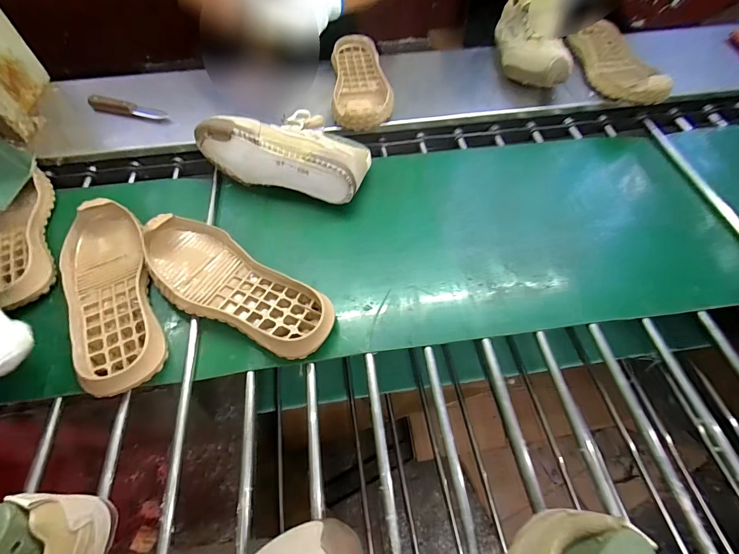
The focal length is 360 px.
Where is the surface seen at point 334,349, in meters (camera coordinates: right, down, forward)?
(-0.042, 0.086, 0.432)

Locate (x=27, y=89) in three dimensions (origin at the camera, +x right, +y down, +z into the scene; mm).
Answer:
(-622, -342, 661)

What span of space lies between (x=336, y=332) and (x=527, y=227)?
332 millimetres

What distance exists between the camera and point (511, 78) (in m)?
0.673

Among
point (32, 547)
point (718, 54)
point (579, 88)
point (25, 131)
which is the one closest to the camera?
point (32, 547)

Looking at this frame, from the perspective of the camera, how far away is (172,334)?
1.479ft

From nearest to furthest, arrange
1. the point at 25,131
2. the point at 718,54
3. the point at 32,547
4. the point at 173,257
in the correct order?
the point at 32,547 < the point at 173,257 < the point at 25,131 < the point at 718,54

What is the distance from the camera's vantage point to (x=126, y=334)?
0.434 m

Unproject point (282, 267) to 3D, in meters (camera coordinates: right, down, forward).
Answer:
(-0.118, -0.013, 0.491)

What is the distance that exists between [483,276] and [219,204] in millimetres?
422

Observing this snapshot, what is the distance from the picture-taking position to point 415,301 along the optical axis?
1.540ft

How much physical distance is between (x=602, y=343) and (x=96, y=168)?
814 millimetres

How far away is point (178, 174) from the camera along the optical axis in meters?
0.619

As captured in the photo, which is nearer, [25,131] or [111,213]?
[111,213]

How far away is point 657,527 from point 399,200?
0.916 metres

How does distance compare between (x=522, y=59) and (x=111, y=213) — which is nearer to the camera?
(x=111, y=213)

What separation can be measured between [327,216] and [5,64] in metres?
0.621

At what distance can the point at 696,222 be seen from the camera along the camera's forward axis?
58.4cm

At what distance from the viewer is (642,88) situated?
2.024 ft

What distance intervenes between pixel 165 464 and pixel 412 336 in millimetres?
462

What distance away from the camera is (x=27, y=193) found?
1.808ft

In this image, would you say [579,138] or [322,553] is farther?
[579,138]

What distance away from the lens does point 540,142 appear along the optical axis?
2.138 feet
